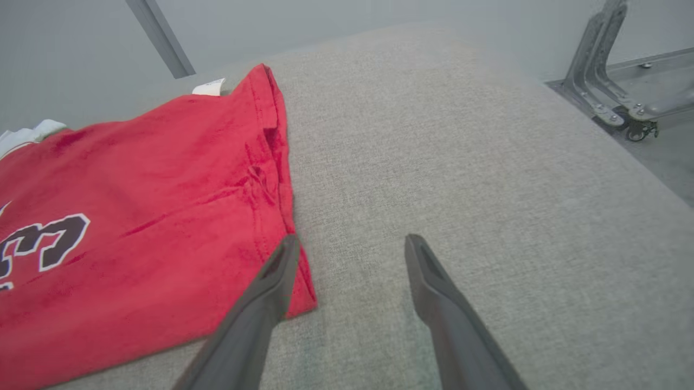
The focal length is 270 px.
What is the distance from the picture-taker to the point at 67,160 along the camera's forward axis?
0.708 feet

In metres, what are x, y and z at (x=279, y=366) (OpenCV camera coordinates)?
(-0.031, 0.068, 0.119)

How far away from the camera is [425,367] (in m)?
0.11

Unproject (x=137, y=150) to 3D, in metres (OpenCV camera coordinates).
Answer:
(-0.172, -0.055, 0.214)

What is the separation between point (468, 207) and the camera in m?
0.16

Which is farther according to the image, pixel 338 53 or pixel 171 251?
pixel 338 53

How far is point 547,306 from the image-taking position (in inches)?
4.76

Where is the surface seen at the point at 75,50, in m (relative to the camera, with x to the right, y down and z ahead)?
(-0.582, -0.358, 0.536)

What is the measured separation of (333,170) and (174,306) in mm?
121

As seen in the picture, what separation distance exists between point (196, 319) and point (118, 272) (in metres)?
0.06

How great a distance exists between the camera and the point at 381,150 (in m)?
0.19

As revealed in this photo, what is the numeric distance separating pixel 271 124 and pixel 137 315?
152mm

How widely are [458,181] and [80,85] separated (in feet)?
2.81

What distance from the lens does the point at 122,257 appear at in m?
0.16

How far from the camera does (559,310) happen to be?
0.12m

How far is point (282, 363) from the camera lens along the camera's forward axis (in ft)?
0.39

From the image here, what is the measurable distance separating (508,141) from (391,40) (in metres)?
0.21

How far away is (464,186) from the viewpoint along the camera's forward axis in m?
0.17

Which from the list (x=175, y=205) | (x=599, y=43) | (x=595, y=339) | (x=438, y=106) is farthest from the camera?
(x=599, y=43)

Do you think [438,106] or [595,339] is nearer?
[595,339]

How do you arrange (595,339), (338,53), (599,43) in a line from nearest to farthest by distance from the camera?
(595,339)
(338,53)
(599,43)

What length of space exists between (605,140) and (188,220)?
0.939 ft

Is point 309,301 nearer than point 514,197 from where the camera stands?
Yes
